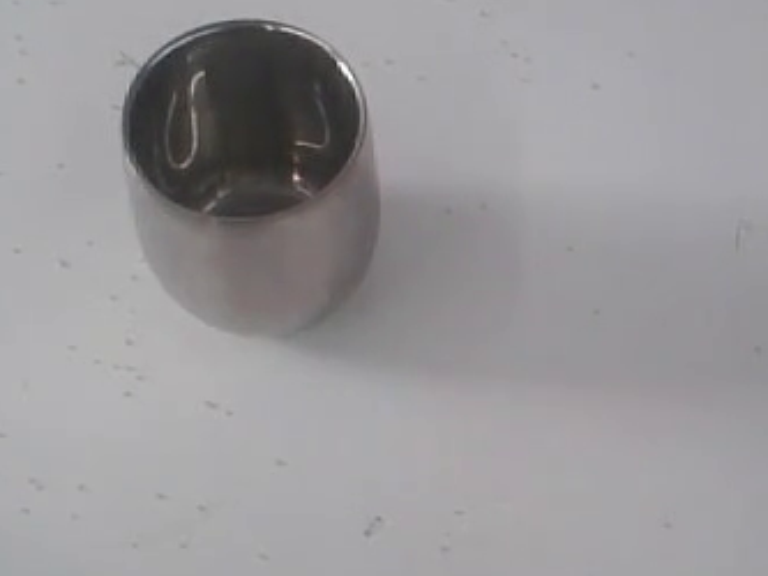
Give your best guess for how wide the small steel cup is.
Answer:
6.6 centimetres.
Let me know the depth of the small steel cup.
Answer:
36.1 centimetres.
